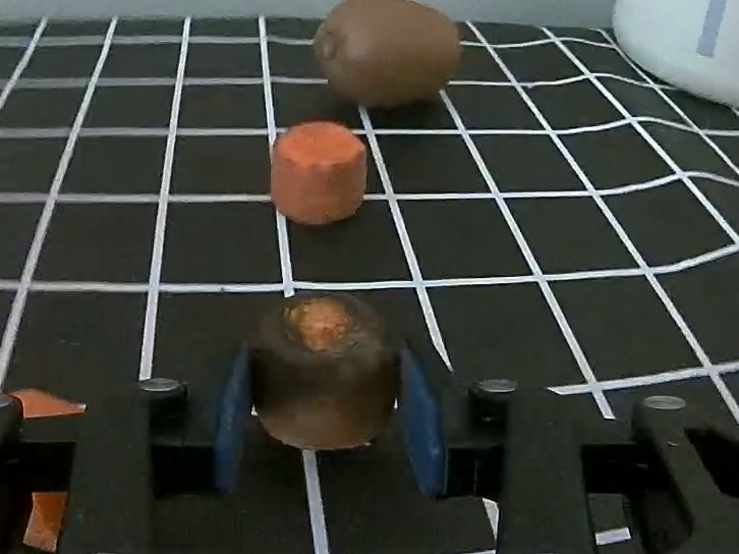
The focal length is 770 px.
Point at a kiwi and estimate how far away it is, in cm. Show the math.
Pixel: (381, 48)
Opposite edges: (318, 30), (453, 75)
Apparent size = √((453 - 318)² + (75 - 30)²) = 142 px
Physical size ≈ 5.8 cm
Depth = focal length · physical size / apparent size = 770 · 5.8 / 142 = 31.5 cm
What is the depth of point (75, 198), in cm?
24.9
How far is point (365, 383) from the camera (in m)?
0.13
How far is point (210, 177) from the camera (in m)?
0.27
